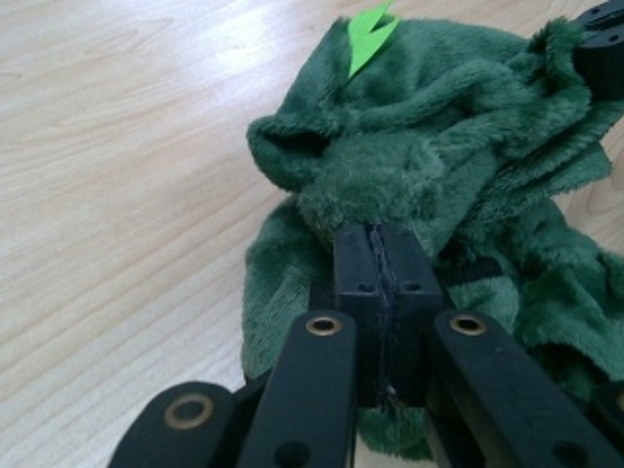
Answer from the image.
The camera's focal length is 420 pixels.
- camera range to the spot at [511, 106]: 0.144 m.
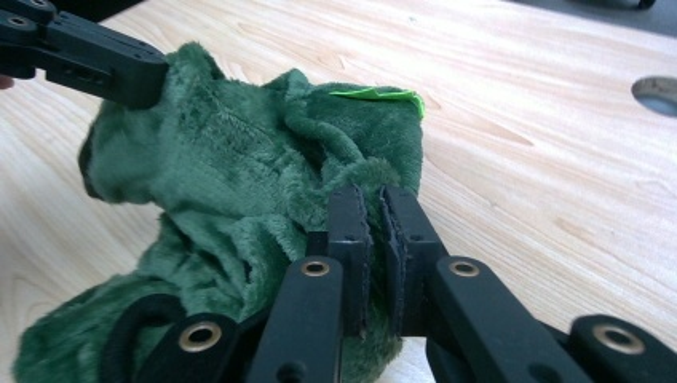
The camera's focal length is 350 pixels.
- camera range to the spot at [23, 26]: 0.121 m.
